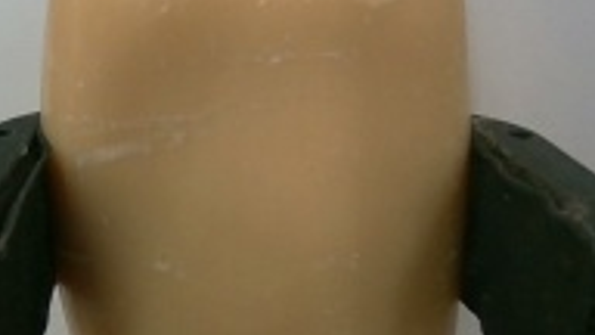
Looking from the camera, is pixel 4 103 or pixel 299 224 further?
pixel 4 103

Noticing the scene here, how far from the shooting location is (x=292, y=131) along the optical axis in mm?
80

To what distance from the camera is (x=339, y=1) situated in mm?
77

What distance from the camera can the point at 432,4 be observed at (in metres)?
0.084

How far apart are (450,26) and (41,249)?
0.198 ft

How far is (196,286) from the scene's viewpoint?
0.082m

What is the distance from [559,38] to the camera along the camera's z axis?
200 millimetres

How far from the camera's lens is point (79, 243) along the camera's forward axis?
3.40 inches

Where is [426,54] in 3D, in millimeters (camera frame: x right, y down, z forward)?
(15, -14, 85)

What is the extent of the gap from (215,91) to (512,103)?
5.41 inches

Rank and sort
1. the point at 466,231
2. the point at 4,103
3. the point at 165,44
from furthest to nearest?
the point at 4,103 → the point at 466,231 → the point at 165,44

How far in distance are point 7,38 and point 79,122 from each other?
14.5 cm

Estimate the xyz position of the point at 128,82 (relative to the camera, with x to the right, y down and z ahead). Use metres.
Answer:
(-0.020, -0.010, 0.078)

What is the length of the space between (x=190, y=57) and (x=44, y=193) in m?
0.028

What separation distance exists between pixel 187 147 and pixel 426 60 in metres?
0.031

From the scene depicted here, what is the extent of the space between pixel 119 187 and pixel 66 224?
0.039 feet

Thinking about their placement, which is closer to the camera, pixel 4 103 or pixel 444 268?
pixel 444 268

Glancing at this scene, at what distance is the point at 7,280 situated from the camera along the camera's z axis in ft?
0.239

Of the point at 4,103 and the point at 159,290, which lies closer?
the point at 159,290

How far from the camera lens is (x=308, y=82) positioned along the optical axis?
0.079 metres

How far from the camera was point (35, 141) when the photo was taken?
88mm

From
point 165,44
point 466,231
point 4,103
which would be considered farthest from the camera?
point 4,103

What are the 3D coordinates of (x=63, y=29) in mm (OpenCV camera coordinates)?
(-30, -17, 81)
